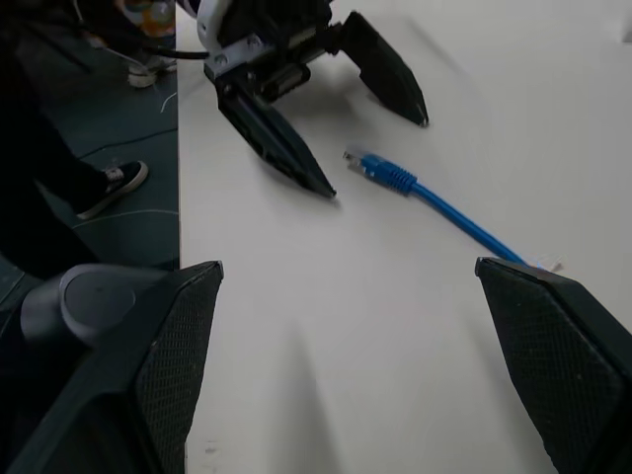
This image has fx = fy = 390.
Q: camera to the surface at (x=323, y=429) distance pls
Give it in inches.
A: Roughly 5.7 inches
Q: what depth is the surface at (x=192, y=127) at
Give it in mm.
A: Roughly 254 millimetres
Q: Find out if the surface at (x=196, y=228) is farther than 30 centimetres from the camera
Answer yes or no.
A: No
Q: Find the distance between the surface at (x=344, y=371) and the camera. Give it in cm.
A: Roughly 15.6 centimetres
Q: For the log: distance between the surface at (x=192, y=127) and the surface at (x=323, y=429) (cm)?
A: Roughly 19.8 centimetres
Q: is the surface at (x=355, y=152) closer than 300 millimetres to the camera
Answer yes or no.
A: Yes
